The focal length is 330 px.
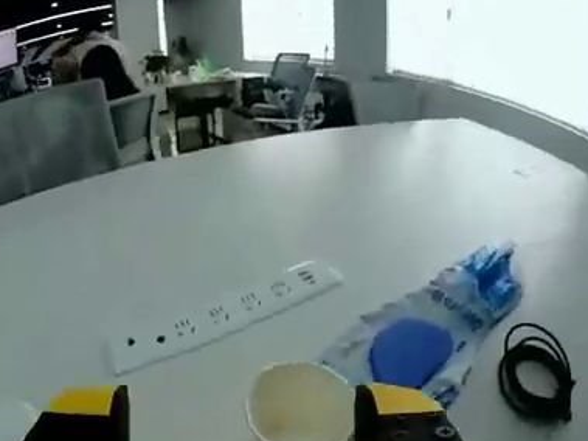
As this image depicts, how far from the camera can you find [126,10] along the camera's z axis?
3791 millimetres

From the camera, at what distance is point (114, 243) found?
478mm

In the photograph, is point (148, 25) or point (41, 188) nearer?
point (41, 188)

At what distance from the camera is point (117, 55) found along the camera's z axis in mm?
1311

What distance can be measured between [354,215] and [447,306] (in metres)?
0.229

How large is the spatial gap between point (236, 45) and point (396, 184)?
4292mm

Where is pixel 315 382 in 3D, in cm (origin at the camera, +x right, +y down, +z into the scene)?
(1.7, 11.0, 20.8)

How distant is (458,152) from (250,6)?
396.8 cm

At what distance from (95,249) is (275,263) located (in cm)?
29.5

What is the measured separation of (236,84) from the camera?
2758mm

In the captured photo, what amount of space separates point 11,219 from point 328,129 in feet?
2.885

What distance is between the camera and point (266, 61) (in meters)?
3.736

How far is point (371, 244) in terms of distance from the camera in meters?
0.467

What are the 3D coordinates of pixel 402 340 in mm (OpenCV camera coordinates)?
(110, 117, 301)

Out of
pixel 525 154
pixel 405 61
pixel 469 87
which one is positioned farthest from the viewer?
pixel 405 61

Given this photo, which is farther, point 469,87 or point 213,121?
point 213,121

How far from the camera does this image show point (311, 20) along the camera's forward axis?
2.974 m

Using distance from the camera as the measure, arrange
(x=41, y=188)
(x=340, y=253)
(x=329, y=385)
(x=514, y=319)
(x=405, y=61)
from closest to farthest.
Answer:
(x=329, y=385) → (x=514, y=319) → (x=340, y=253) → (x=41, y=188) → (x=405, y=61)

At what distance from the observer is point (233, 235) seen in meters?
0.492

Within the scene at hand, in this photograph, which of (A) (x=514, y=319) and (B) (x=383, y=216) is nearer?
(A) (x=514, y=319)

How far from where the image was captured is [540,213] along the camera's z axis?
54.5 centimetres

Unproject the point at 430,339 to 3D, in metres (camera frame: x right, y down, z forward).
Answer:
(0.141, 0.117, 0.301)

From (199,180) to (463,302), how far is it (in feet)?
1.761
